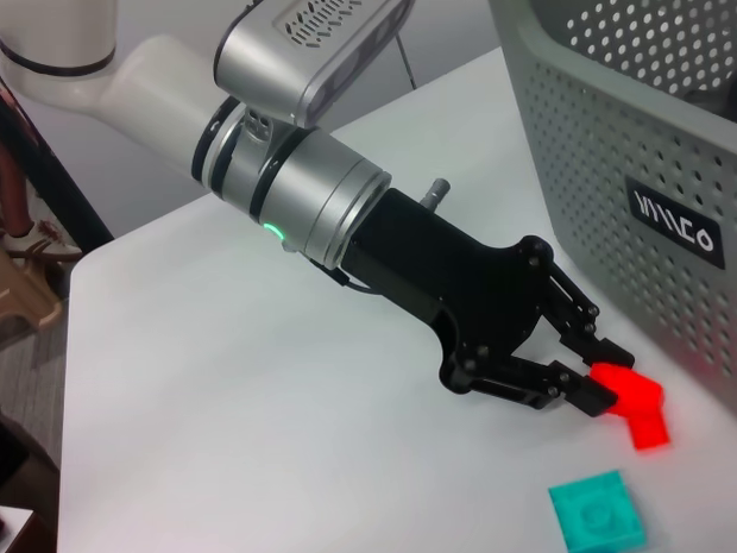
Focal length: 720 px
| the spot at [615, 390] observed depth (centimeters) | 34.0 |
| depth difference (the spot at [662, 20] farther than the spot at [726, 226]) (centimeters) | 18.1 |
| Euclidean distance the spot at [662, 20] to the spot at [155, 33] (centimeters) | 50.5 |
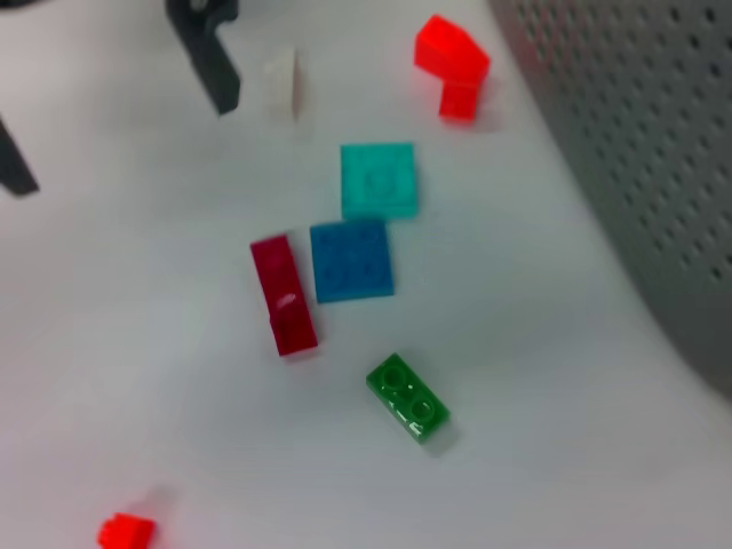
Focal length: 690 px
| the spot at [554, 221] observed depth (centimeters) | 29.8 |
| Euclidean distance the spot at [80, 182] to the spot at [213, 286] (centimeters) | 8.1 |
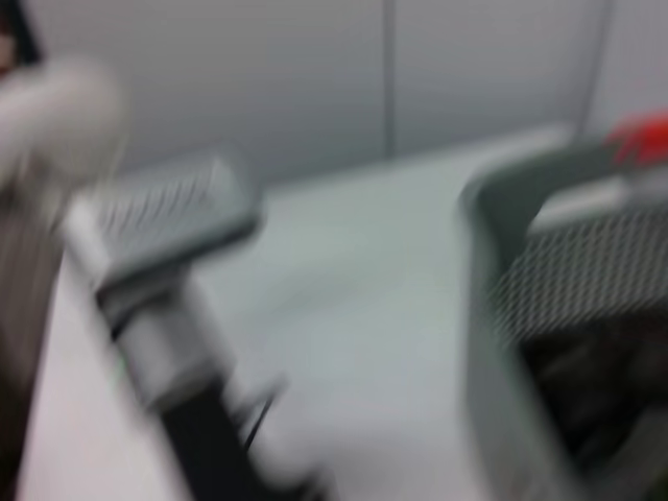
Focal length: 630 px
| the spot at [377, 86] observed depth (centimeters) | 77.8 |
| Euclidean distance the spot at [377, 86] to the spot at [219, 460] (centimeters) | 55.7 |
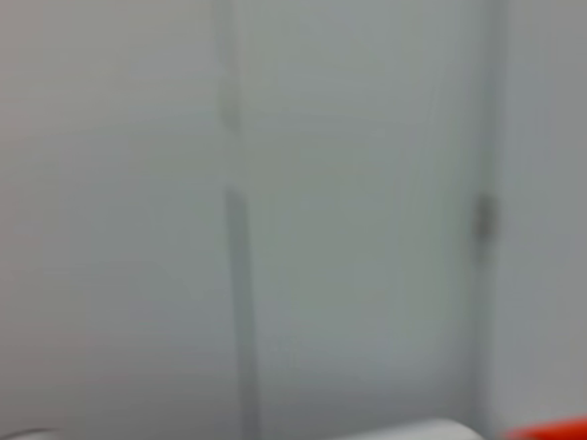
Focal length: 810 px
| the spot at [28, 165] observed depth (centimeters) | 70.6 |
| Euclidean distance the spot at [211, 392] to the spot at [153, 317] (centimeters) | 10.4 |
